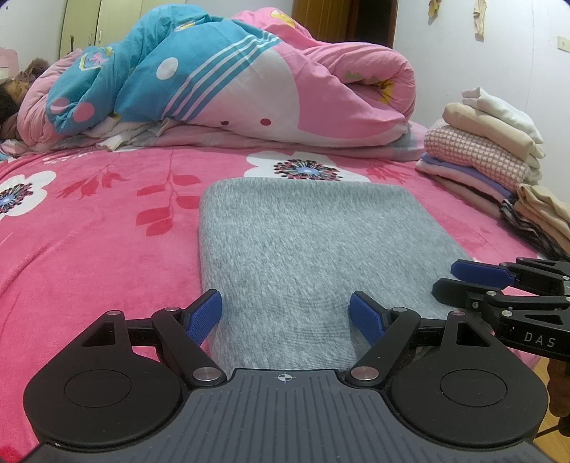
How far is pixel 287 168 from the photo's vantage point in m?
0.512

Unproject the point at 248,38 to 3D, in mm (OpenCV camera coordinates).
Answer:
(-79, -413, 451)

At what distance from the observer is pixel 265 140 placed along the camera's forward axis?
23.24 inches

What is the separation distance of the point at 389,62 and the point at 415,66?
61.45 inches

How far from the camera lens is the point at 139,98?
50.1 centimetres

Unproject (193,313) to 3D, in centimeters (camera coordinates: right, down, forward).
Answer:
(-3.9, 3.4, 10.4)

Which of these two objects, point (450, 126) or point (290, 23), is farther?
point (290, 23)

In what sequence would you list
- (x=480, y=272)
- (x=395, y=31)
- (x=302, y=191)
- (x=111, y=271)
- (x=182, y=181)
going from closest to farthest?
(x=480, y=272), (x=111, y=271), (x=302, y=191), (x=182, y=181), (x=395, y=31)

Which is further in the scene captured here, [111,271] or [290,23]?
[290,23]

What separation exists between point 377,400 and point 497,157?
0.589m

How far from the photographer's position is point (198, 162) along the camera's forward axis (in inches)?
19.44

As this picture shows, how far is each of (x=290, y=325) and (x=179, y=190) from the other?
312mm

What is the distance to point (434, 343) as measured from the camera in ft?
0.266

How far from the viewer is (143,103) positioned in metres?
0.509

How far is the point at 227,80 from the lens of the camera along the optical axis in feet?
1.525

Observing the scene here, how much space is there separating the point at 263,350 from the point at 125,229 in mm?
235

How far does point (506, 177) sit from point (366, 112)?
0.338 meters

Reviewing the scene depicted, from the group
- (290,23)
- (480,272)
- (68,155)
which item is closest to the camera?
(480,272)

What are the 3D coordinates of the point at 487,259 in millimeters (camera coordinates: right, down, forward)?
(283, 36, 294)

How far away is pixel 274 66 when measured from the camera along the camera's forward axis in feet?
1.462

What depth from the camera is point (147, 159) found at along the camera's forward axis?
491 millimetres

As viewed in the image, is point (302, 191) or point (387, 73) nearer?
point (302, 191)

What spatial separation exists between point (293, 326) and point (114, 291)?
155mm
